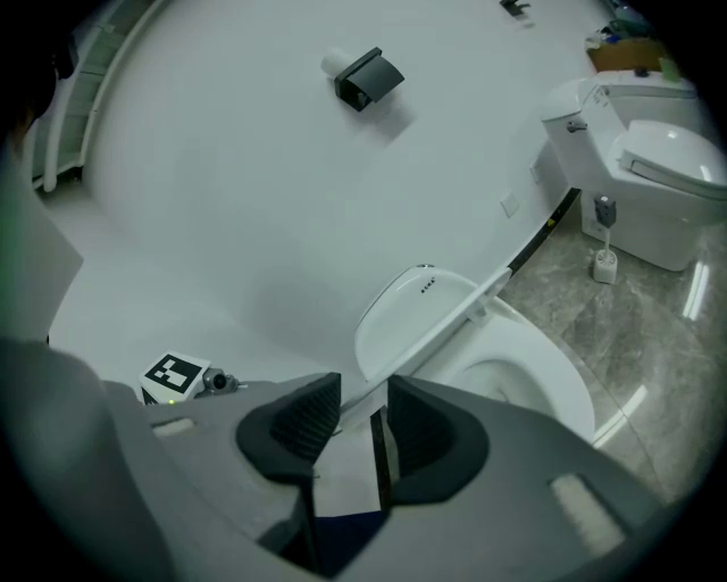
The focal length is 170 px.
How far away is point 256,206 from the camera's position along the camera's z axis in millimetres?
530

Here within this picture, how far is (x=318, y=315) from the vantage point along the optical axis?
2.616 ft

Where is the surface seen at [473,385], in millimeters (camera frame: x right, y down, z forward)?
(238, 210, 310)

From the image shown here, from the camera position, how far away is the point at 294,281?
69.8cm

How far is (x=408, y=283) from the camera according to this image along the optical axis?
43.8cm

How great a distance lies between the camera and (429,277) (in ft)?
1.39

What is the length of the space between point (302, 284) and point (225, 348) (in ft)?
1.60

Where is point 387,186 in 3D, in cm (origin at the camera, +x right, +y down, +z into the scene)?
(8.2, -35.8, 54.1)

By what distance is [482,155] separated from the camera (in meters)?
0.48

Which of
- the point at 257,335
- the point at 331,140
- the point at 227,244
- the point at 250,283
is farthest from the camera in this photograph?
the point at 257,335

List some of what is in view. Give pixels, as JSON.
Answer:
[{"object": "black holder", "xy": [369, 77]}]

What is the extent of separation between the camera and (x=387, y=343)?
1.553 ft

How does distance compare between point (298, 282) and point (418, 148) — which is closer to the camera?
point (418, 148)

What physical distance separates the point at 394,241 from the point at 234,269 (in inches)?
27.32

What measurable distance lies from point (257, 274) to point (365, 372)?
58.9 centimetres

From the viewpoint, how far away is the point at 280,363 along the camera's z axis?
0.81m

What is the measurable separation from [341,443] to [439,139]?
1362mm
